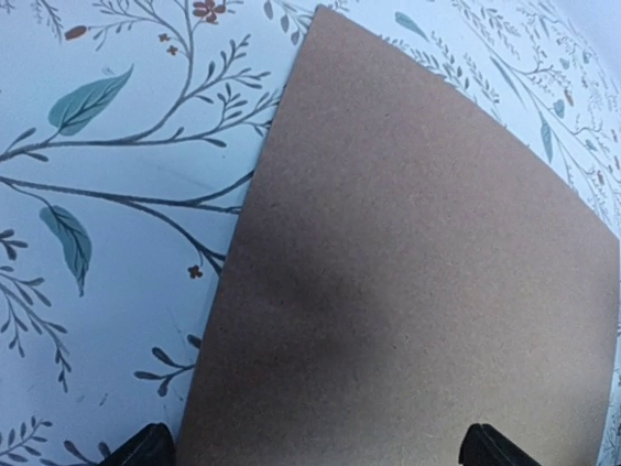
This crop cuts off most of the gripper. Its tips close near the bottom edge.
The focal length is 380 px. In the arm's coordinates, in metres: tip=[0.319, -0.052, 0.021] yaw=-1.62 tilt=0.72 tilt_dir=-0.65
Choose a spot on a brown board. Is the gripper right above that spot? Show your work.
Brown board: pixel (420, 286)
Going straight down, the gripper lands at: (288, 427)
Offset right in the image ≈ 0.055 m
Offset up in the image ≈ 0.048 m
Image right, in the arm's axes = (cos(yaw), sin(yaw)) = (cos(-1.62), sin(-1.62)) = (-0.049, -0.999)
Image up, in the arm's axes = (-sin(yaw), cos(yaw)) = (0.999, -0.049)
Move = offset right × image right + offset up × image up = 0.055 × (-0.049, -0.999) + 0.048 × (0.999, -0.049) = (0.045, -0.057) m
Target = tip + move = (0.319, -0.052) + (0.045, -0.057) = (0.364, -0.109) m
Length of the move = √(0.045² + (-0.057)²) = 0.073 m
Lined up (within 0.02 m)? 0.073 ≥ 0.02, so no
